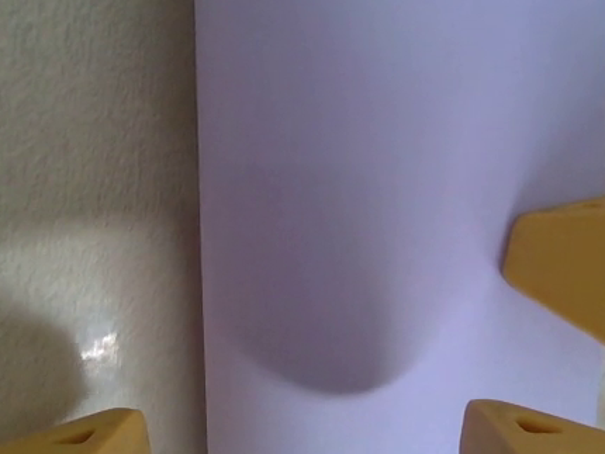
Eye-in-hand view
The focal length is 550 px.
Question: From this vantage point, how far off is pixel (125, 155)?
(A) 8.1cm (B) 4.4cm
Answer: (A) 8.1cm

Question: Let me know the depth of pixel (16, 93).
(A) 6.8cm (B) 3.5cm
Answer: (A) 6.8cm

Question: How far does the camera sit from pixel (334, 14)?
(A) 5.1cm (B) 14.1cm (C) 23.4cm (D) 8.5cm
Answer: (D) 8.5cm

